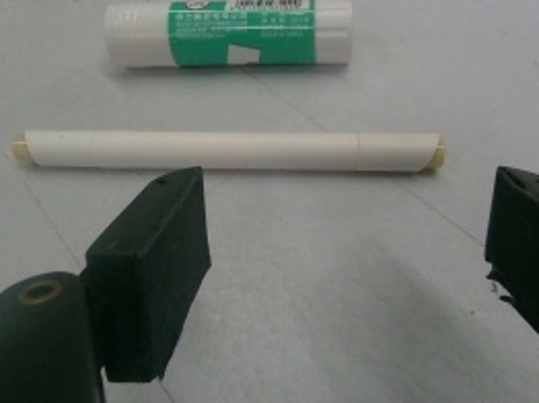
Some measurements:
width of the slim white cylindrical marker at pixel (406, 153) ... 11 millimetres
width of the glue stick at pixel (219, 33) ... 24 millimetres
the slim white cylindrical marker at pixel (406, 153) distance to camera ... 149 millimetres
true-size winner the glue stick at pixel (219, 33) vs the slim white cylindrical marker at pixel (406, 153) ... the slim white cylindrical marker
